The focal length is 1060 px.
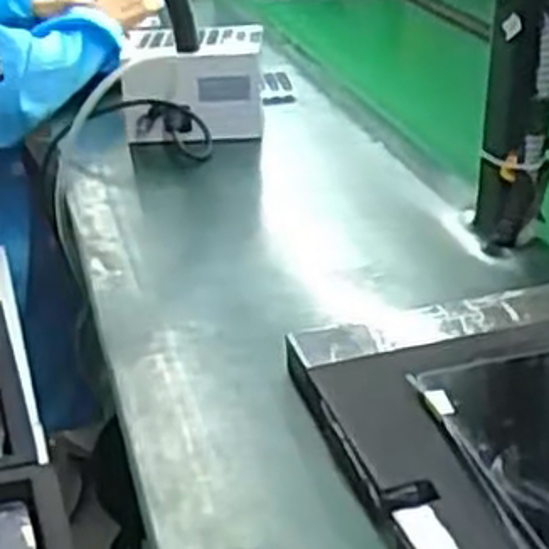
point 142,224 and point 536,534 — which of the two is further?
point 142,224

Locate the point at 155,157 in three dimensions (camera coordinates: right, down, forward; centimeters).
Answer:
(-12.8, -12.6, 113.4)

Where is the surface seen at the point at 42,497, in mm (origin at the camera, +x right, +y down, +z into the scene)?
(-171, 164, 788)

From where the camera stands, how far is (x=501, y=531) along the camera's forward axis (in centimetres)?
55.6

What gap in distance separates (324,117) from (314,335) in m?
0.52

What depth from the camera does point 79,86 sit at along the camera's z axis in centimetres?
123.2

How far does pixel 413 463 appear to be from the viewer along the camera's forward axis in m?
0.61

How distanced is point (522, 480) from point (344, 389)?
0.15m

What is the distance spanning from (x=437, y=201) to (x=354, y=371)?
1.077ft

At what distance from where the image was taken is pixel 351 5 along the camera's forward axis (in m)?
1.78

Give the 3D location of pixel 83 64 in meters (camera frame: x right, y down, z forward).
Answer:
(-0.226, -0.248, 1.235)

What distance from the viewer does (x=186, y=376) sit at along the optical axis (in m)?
0.76

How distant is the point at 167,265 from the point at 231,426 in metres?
0.25

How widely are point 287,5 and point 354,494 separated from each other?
4.228 feet

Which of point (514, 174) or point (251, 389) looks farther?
point (514, 174)

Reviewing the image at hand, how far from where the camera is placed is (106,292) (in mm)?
877

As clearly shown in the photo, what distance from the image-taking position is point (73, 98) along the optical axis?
3.943 ft

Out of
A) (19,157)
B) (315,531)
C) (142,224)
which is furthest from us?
(19,157)

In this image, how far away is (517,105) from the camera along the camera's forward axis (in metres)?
0.86

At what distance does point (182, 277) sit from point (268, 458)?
26.8 centimetres

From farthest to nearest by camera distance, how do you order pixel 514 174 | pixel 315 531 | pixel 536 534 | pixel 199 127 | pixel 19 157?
pixel 19 157
pixel 199 127
pixel 514 174
pixel 315 531
pixel 536 534

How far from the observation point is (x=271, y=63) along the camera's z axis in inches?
54.04

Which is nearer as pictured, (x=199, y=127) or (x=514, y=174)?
(x=514, y=174)
